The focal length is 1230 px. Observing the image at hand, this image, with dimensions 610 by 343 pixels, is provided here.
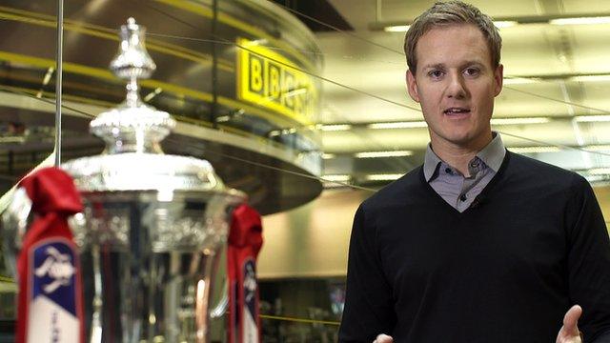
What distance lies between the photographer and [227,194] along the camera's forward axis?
3.55ft

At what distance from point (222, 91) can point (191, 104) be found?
0.11 meters

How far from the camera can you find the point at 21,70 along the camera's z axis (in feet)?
12.2

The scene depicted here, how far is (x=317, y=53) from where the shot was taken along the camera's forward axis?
14.0 feet

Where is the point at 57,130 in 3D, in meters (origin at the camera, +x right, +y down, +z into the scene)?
(-0.76, -0.13, 3.79)

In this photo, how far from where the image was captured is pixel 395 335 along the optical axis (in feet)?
5.23

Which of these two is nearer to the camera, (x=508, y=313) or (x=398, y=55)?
(x=508, y=313)

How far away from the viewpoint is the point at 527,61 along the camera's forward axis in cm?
440

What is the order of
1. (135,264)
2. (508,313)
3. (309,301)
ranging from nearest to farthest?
(135,264), (508,313), (309,301)

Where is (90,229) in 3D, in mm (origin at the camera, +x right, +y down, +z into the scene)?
(-180, 48, 1024)

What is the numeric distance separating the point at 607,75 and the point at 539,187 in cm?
299

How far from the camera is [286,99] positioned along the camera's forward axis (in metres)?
4.07

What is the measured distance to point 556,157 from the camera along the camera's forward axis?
4.34 meters

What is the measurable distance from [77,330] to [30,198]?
0.11 m

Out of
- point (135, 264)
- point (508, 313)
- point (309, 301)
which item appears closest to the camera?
point (135, 264)

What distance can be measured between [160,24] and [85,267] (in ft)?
9.67

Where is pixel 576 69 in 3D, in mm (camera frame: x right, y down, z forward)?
(983, -372, 4445)

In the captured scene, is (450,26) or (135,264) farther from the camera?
(450,26)

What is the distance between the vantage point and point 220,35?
4.02 meters

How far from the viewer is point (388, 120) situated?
4.32 metres

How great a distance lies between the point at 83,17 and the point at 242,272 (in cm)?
284

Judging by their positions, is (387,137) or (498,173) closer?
(498,173)

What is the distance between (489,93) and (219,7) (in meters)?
2.60
